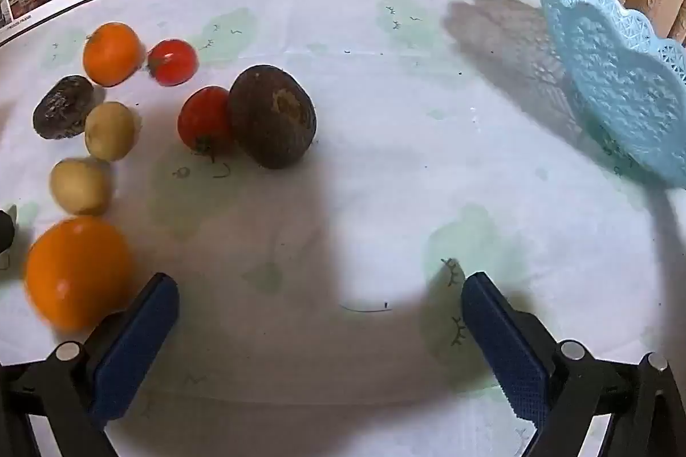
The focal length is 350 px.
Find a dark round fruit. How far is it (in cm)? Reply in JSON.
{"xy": [274, 118], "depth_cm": 12.8}
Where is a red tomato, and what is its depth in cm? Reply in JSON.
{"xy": [172, 62], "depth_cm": 16.5}
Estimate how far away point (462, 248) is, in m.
0.121
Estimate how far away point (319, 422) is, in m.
0.089
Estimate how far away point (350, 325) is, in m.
0.107
